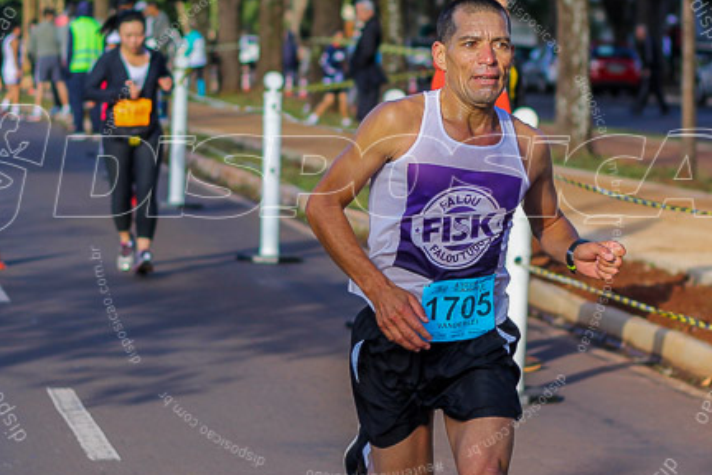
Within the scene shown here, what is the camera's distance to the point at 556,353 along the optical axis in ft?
37.5

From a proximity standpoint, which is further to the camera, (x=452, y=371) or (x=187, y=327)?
(x=187, y=327)

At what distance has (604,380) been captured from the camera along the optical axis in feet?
34.7

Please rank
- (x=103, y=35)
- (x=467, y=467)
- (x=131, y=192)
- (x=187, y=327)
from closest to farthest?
(x=467, y=467) < (x=187, y=327) < (x=131, y=192) < (x=103, y=35)

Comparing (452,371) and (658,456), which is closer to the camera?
(452,371)

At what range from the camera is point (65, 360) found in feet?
34.7

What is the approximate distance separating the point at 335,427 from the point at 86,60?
14.8 metres

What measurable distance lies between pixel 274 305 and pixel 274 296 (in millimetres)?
479

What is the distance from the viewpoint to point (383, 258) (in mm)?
5478

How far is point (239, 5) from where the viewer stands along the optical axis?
42725 millimetres

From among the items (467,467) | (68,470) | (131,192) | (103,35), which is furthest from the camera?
(103,35)

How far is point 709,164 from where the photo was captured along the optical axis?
1007 inches

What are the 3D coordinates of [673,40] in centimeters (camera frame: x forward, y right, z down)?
(5372, 916, -569)

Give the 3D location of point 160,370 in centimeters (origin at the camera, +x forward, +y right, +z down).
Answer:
(1034, -108, 74)

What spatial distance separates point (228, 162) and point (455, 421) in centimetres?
1715

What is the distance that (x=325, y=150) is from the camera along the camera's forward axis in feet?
84.5

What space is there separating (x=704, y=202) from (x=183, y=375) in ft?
31.1

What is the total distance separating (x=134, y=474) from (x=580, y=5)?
52.2ft

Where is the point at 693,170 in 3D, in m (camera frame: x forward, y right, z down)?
(21.82, 3.95, -0.78)

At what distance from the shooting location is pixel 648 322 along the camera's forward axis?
38.6ft

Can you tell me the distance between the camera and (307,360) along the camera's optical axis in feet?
35.8

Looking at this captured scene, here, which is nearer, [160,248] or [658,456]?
[658,456]

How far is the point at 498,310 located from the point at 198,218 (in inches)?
521
